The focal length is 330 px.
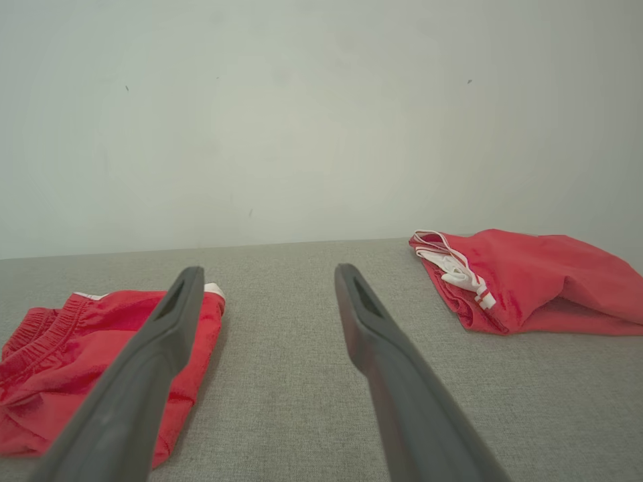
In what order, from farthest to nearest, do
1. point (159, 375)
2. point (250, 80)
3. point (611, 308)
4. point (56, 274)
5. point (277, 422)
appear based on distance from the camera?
point (250, 80) → point (56, 274) → point (611, 308) → point (277, 422) → point (159, 375)

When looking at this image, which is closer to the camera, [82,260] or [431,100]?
[82,260]

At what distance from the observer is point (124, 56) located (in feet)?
1.746

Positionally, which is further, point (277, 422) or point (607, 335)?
point (607, 335)

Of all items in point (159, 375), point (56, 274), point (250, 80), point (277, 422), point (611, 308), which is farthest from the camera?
point (250, 80)

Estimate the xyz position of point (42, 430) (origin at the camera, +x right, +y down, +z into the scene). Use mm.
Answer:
(-177, 121, 176)

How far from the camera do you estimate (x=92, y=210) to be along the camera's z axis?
2.082 feet

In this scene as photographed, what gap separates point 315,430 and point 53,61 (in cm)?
71.6

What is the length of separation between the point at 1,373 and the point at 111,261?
0.290 metres

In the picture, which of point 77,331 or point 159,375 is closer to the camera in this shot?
point 159,375

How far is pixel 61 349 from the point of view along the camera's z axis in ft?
0.762

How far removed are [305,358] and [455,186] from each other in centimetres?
48.4

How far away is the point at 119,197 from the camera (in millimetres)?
626

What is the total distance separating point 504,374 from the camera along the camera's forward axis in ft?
0.860

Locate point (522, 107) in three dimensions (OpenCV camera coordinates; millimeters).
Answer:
(327, -217, 585)

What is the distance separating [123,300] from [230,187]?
394 millimetres

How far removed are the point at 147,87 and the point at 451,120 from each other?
522 millimetres

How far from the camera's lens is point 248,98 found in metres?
0.566

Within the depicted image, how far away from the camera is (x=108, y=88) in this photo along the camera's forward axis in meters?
0.550

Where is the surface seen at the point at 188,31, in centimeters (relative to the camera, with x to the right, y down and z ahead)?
(-21.3, -33.8, 52.3)

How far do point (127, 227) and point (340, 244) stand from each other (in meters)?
0.467

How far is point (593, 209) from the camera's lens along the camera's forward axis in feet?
2.144

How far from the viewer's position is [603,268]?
14.19 inches
